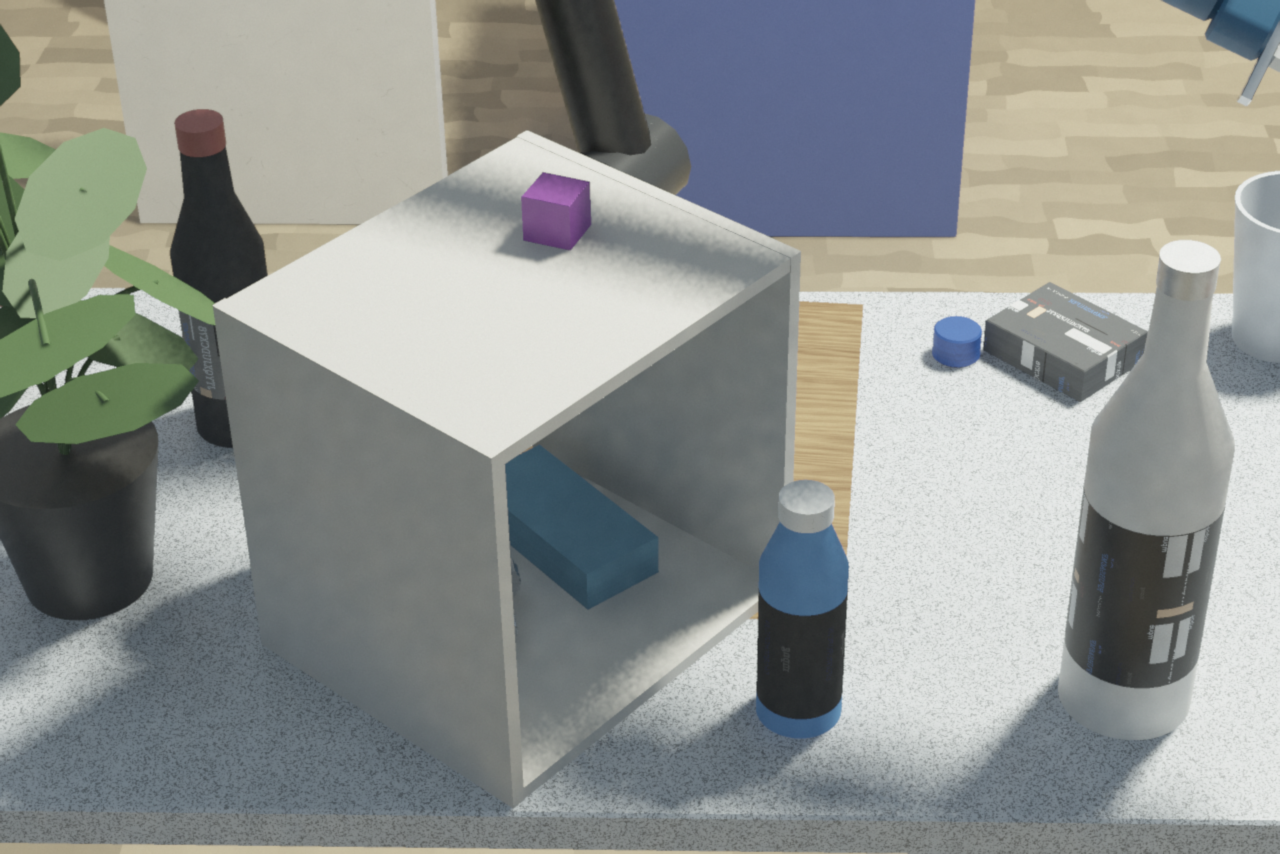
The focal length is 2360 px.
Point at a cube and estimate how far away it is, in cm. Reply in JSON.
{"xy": [556, 211], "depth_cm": 129.4}
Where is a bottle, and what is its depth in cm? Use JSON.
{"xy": [1150, 520], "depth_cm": 124.4}
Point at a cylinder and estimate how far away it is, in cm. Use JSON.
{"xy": [957, 341], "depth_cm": 161.9}
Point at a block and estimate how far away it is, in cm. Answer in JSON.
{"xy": [575, 530], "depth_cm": 143.6}
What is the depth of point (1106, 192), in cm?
330.4
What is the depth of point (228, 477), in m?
1.543
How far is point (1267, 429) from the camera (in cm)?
157.1
